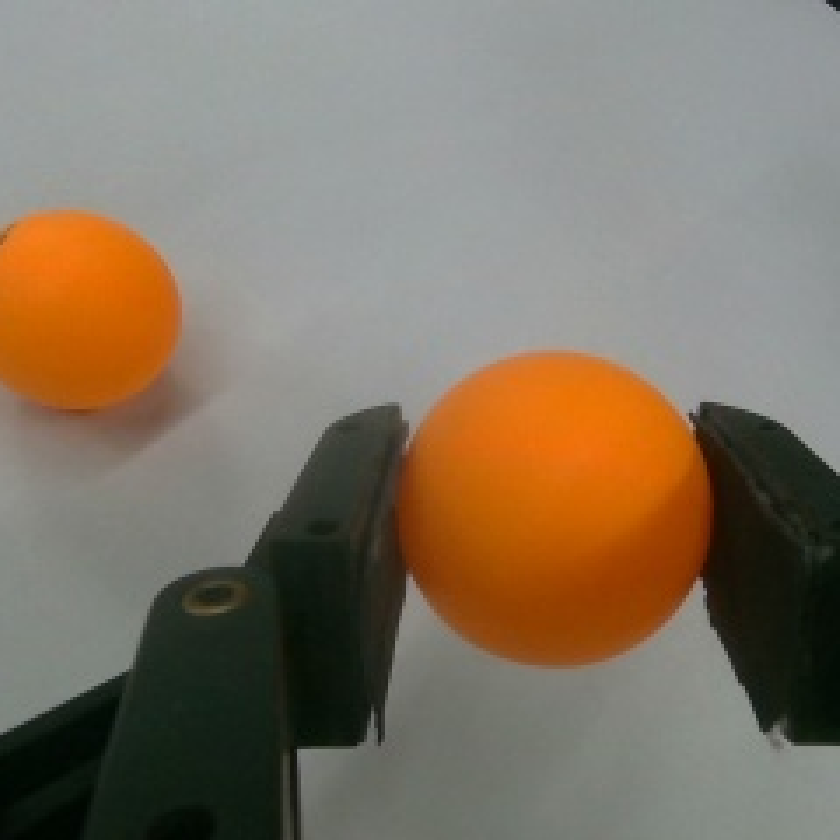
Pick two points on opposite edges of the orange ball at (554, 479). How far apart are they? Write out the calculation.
True span: about 3.5 cm
Edge pixels: (554, 355), (554, 663)
Span in pixels = 663 - 355 = 308 px
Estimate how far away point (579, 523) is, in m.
0.079
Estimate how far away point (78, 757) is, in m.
0.064
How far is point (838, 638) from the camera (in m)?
0.068
